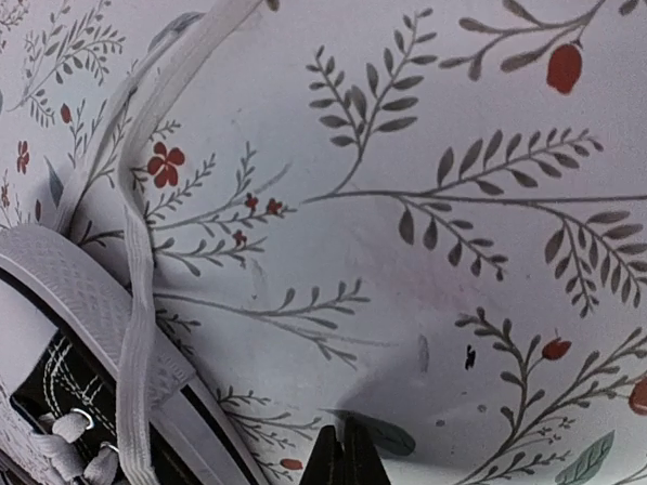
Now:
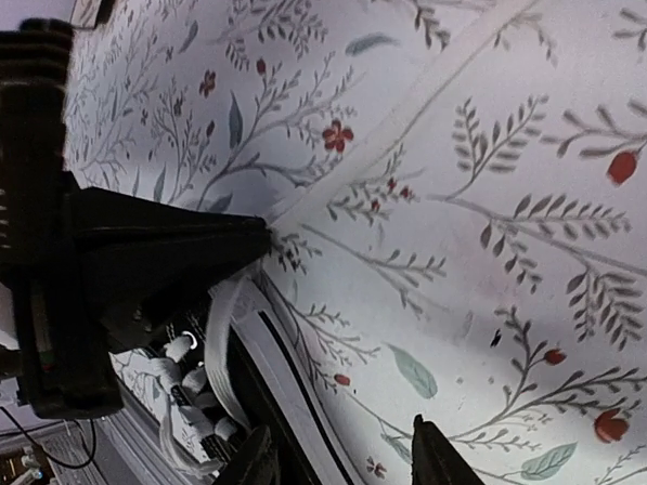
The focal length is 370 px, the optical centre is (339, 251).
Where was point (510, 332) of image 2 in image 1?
[487, 342]
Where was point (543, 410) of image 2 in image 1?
[562, 415]
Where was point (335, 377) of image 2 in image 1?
[282, 463]
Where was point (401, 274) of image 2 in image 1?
[308, 318]
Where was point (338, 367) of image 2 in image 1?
[280, 452]
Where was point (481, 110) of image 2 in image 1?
[342, 56]
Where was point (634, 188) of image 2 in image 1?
[589, 90]
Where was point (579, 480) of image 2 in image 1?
[628, 463]
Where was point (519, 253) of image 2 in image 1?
[463, 234]
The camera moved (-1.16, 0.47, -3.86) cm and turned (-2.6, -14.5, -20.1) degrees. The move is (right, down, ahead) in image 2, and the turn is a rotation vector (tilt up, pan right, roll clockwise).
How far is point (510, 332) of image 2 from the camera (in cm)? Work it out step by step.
In image 1: (487, 342)
Lens distortion: too large to triangulate
Estimated depth ≈ 10.7 cm
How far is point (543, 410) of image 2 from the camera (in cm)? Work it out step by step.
In image 1: (562, 415)
Lens distortion: too large to triangulate
Estimated depth ≈ 10.1 cm
